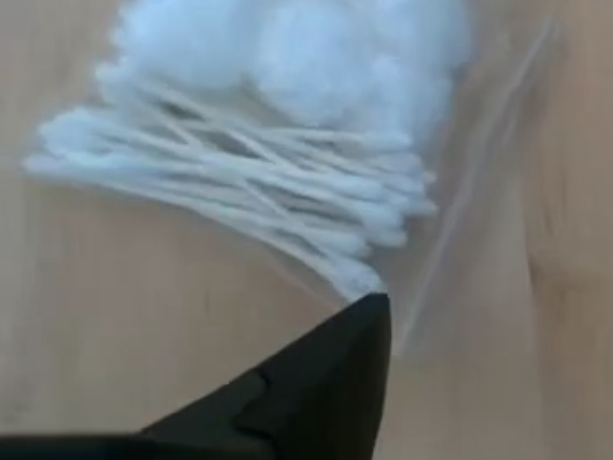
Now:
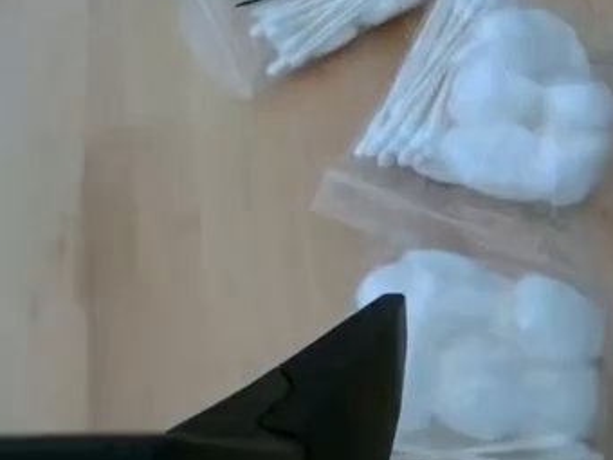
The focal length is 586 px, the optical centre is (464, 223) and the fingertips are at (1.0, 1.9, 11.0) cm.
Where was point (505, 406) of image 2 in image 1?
[338, 90]
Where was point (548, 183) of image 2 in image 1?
out of view
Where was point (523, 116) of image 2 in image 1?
out of view
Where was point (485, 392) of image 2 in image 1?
[317, 68]
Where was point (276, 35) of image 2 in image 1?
out of view
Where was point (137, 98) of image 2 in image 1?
out of view
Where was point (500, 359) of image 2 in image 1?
[344, 35]
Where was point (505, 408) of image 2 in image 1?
[337, 92]
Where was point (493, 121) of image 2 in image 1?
out of view
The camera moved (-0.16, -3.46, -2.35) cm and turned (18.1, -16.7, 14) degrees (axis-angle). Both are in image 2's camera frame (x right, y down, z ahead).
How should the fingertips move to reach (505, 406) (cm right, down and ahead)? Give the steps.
Match in image 1: (338, 90)
Lens distortion: small
Corrected for the turn = (338, 90) rotated by (-18.1, 16.7, -14) degrees = (506, 290)
Parallax in y = 290 - 406 = -116 px
Pixels from centre = 290 - 223 = 67 px
Depth = (focal length × move down - pixels from centre × move ahead) / parallax = (586 × (-3.46) - 67 × (-2.35)) / (-116) = (-2027.56 - (-157.45)) / (-116) = -1870.11 / (-116) = 16.1 cm
Right of the camera = (x - centre x) × depth / focal length = (505 - 464) × 16.1 / 586 = 1.1 cm
Down from the camera = (y - centre y) × depth / focal length = (406 - 223) × 16.1 / 586 = 5.0 cm
From the fingertips = (right, down, depth) - fingertips = (1.1, 5.0, 16.1) - (1.0, 1.9, 11.0) = (0.1, 3.1, 5.1) cm
Between the fingers? no
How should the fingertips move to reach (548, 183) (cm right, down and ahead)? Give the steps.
Match in image 1: out of view, so can't triangulate
Estimated depth ≈ 18.8 cm
Right of the camera = (x - centre x) × depth / focal length = (548 - 464) × 18.8 / 586 = 2.7 cm
Down from the camera = (y - centre y) × depth / focal length = (183 - 223) × 18.8 / 586 = -1.3 cm
From the fingertips = (right, down, depth) - fingertips = (2.7, -1.3, 18.8) - (1.0, 1.9, 11.0) = (1.7, -3.2, 7.8) cm
Between the fingers? no
